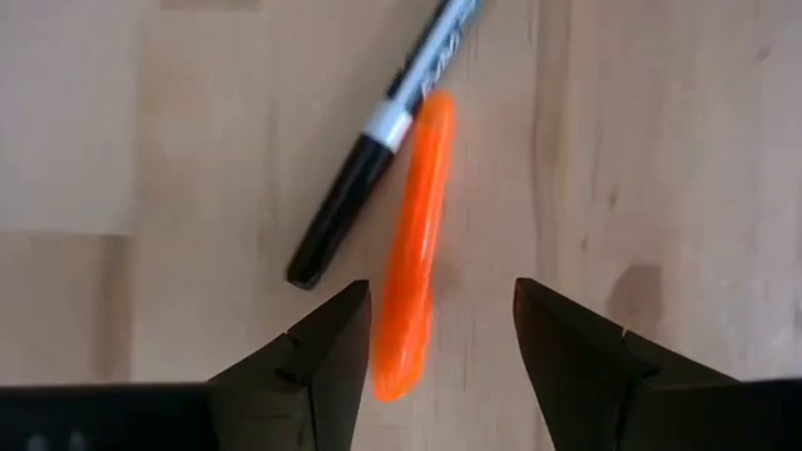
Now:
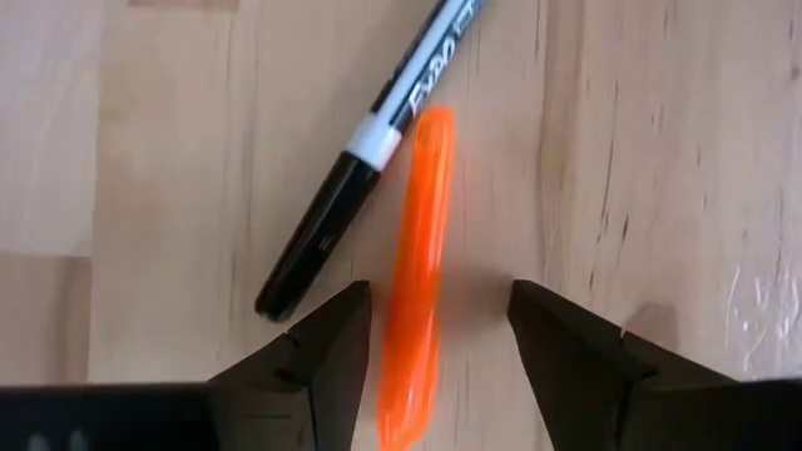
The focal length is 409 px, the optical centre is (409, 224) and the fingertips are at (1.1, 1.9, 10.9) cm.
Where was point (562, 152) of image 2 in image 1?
[554, 131]
